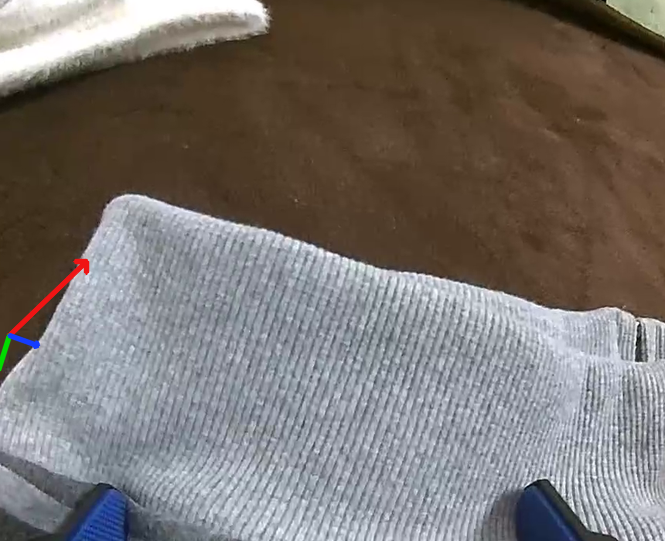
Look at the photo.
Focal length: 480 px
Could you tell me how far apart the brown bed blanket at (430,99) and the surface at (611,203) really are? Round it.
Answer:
11 centimeters
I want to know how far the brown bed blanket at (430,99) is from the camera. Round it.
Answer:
25 centimeters
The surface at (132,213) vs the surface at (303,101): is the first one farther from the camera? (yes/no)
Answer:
no
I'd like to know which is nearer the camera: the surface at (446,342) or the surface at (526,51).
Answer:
the surface at (446,342)
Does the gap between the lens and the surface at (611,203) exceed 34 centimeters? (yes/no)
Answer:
no
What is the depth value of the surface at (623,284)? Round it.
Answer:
19 centimeters
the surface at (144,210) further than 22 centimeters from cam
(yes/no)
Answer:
no
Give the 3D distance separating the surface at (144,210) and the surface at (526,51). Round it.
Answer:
35 centimeters
